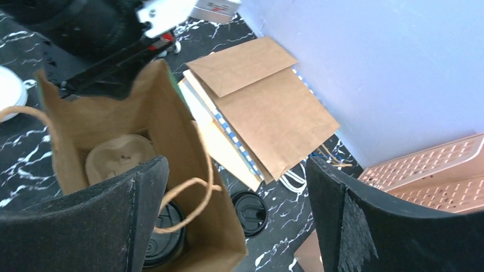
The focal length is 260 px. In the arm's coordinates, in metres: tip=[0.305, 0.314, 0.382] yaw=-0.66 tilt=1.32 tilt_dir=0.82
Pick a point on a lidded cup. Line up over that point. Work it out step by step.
Lidded cup: pixel (164, 239)
Going straight down, the gripper lands at: (178, 211)
Error right in the picture ≈ -0.014 m
Error up in the picture ≈ -0.034 m
Picture right, in the arm's axes = (cos(yaw), sin(yaw)) = (cos(-0.66), sin(-0.66)) = (0.790, -0.613)
Picture up, in the arm's axes = (-sin(yaw), cos(yaw)) = (0.613, 0.790)
Move = error right × picture right + error up × picture up = -0.014 × (0.790, -0.613) + (-0.034) × (0.613, 0.790) = (-0.032, -0.018) m
Target = tip + move = (0.305, 0.314) + (-0.032, -0.018) = (0.273, 0.296) m
Distance to move = √((-0.032)² + (-0.018)²) = 0.037 m
Already lined up (within 0.02 m)? 0.037 ≥ 0.02, so no
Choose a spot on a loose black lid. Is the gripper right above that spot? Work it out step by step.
Loose black lid: pixel (249, 211)
Going straight down, the gripper lands at: (178, 211)
Error right in the picture ≈ 0.144 m
Error up in the picture ≈ 0.020 m
Picture right, in the arm's axes = (cos(yaw), sin(yaw)) = (cos(-0.66), sin(-0.66)) = (0.790, -0.613)
Picture up, in the arm's axes = (-sin(yaw), cos(yaw)) = (0.613, 0.790)
Move = error right × picture right + error up × picture up = 0.144 × (0.790, -0.613) + 0.020 × (0.613, 0.790) = (0.126, -0.072) m
Target = tip + move = (0.305, 0.314) + (0.126, -0.072) = (0.431, 0.242) m
Distance to move = √(0.126² + (-0.072)²) = 0.145 m
Lined up (within 0.02 m)? 0.145 ≥ 0.02, so no
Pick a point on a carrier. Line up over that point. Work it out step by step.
Carrier: pixel (120, 154)
Going straight down, the gripper lands at: (178, 211)
Error right in the picture ≈ -0.087 m
Error up in the picture ≈ 0.081 m
Picture right, in the arm's axes = (cos(yaw), sin(yaw)) = (cos(-0.66), sin(-0.66)) = (0.790, -0.613)
Picture up, in the arm's axes = (-sin(yaw), cos(yaw)) = (0.613, 0.790)
Move = error right × picture right + error up × picture up = -0.087 × (0.790, -0.613) + 0.081 × (0.613, 0.790) = (-0.019, 0.117) m
Target = tip + move = (0.305, 0.314) + (-0.019, 0.117) = (0.286, 0.431) m
Distance to move = √((-0.019)² + 0.117²) = 0.119 m
Already lined up (within 0.02 m)? 0.119 ≥ 0.02, so no
